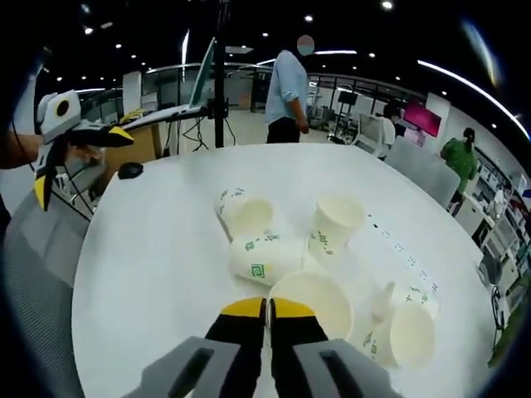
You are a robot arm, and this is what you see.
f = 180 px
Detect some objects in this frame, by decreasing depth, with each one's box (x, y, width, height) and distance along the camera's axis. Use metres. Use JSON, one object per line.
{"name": "gray office chair", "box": [352, 114, 31, 43], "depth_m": 1.654}
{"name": "laptop", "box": [121, 38, 94, 93], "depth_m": 0.419}
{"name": "black computer mouse", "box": [118, 162, 26, 17], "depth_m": 0.390}

